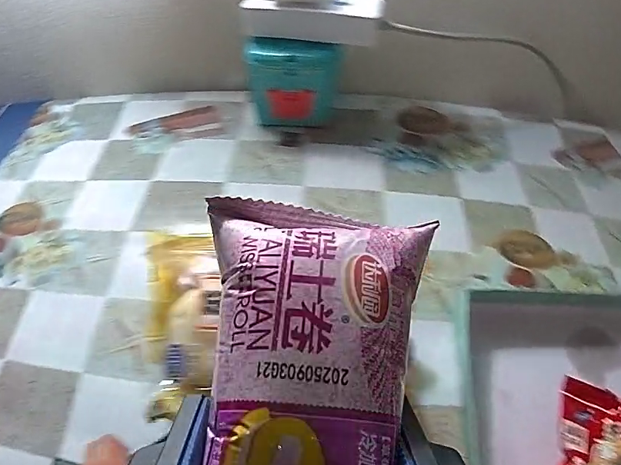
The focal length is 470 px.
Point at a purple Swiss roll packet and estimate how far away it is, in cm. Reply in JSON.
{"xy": [313, 350], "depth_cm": 9.5}
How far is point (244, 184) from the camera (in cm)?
39.1
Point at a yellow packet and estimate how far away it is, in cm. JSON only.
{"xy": [178, 312], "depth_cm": 24.4}
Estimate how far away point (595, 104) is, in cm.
43.5
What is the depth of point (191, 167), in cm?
40.5
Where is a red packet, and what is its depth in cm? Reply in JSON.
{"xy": [594, 450], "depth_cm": 21.3}
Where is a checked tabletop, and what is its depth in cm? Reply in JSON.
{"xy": [63, 335], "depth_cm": 30.5}
